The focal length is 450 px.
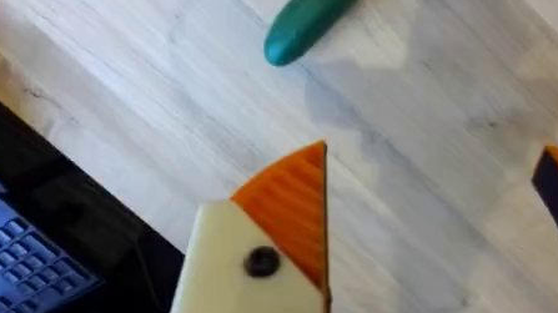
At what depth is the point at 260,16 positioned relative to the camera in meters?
0.372

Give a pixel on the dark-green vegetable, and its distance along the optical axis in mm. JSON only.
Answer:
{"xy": [313, 15], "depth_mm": 337}

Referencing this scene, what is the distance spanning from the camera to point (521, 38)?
1.063ft

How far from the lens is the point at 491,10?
32.6 cm

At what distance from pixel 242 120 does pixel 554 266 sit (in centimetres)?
28.6

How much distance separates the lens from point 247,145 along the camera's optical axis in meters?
0.400

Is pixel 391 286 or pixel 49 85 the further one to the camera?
pixel 49 85

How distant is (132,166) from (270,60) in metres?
0.172

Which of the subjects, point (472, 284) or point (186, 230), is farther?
point (186, 230)

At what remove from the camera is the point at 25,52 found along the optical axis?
43.7 cm

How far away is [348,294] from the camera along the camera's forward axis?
405 mm

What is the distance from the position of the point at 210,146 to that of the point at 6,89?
0.205 meters

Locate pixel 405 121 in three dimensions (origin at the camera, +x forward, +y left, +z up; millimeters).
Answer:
(359, -102, 28)

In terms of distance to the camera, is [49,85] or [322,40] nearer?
[322,40]

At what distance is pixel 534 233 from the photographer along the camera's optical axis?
35.0 cm

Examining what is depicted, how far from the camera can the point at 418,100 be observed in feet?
1.158

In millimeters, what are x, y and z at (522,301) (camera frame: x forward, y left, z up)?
(364, -205, -122)

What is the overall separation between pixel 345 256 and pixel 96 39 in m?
0.290
